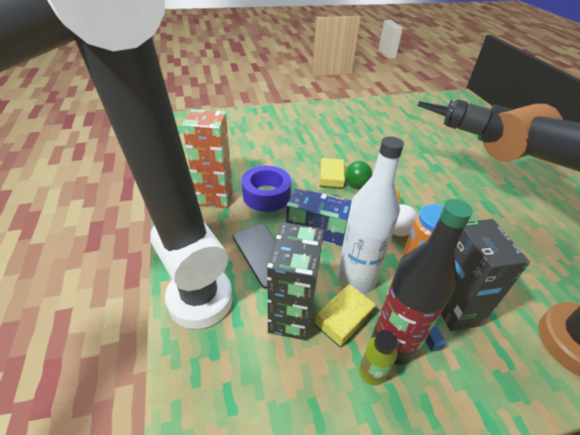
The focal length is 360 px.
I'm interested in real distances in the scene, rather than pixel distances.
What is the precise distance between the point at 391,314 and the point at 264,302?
9.21 inches

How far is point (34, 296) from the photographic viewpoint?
136.7 cm

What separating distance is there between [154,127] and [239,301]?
0.374m

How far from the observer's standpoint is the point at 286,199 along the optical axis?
83.1 cm

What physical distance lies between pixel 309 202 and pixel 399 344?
32.0 cm

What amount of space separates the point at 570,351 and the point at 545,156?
33.0 centimetres

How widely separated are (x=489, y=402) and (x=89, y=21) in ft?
2.205

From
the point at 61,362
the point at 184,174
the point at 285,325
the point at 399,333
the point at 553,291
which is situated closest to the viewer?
the point at 184,174

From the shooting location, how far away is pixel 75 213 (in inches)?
66.91

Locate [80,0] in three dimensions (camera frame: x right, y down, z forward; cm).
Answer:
(-15.4, -15.9, 26.7)

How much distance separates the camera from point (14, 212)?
1.688 meters

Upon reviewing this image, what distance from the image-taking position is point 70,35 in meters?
0.306

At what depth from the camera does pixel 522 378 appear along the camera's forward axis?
0.569m

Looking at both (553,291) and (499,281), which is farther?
(553,291)

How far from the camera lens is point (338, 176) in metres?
0.888

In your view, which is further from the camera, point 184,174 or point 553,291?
point 553,291

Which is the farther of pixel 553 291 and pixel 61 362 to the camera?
pixel 61 362

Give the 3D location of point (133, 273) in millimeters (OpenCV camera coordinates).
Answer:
(-628, 226, 1461)

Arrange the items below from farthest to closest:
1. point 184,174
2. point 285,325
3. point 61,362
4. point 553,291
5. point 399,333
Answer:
point 61,362
point 553,291
point 285,325
point 399,333
point 184,174

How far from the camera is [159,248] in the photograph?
52.8 cm

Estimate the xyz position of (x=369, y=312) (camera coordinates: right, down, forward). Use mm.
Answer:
(134, 161, 612)

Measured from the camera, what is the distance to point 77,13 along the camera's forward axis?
0.886ft

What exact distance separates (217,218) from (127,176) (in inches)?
52.35
